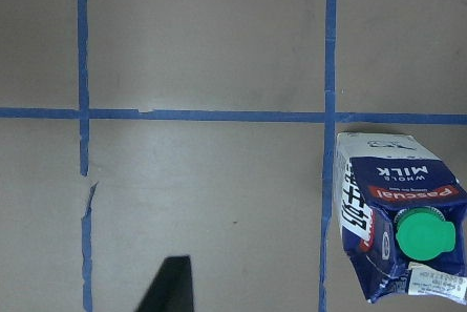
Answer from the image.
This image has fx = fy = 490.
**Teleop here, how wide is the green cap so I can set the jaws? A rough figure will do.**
About 3 centimetres, judging by the image.

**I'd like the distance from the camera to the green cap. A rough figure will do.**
Roughly 30 centimetres from the viewpoint.

